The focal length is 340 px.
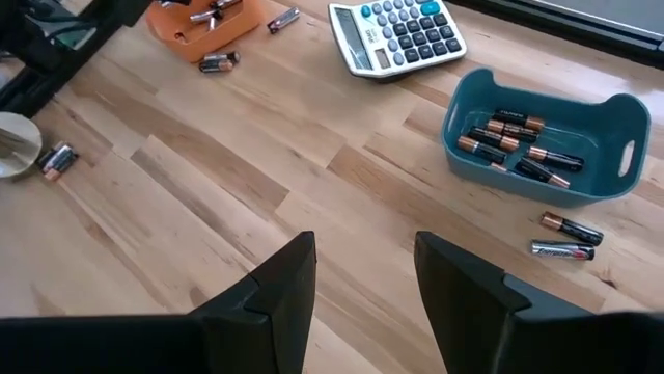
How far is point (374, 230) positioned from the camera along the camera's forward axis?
0.354 meters

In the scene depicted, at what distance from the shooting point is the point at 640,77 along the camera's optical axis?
0.351 m

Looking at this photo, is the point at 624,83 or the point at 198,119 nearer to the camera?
the point at 624,83

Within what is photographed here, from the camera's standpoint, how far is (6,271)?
437 millimetres

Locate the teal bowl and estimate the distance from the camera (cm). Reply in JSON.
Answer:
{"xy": [612, 166], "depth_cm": 30.1}

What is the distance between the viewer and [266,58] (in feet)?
1.549

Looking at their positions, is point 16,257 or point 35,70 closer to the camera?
point 16,257

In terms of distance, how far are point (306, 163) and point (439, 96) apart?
6.85 inches

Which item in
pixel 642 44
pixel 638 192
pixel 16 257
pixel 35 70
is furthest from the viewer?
pixel 35 70

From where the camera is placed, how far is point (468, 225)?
0.335 meters

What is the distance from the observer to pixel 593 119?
1.046 ft

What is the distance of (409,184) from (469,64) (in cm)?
16.7

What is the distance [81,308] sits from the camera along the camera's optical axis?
39.5 centimetres

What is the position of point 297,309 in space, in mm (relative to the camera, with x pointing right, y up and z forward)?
(-9, -27, 76)

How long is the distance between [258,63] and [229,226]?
233 mm

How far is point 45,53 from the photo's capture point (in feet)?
1.685

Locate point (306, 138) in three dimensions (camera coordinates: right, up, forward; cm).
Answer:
(-3.8, 6.0, 41.1)

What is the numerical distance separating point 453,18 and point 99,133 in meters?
0.522
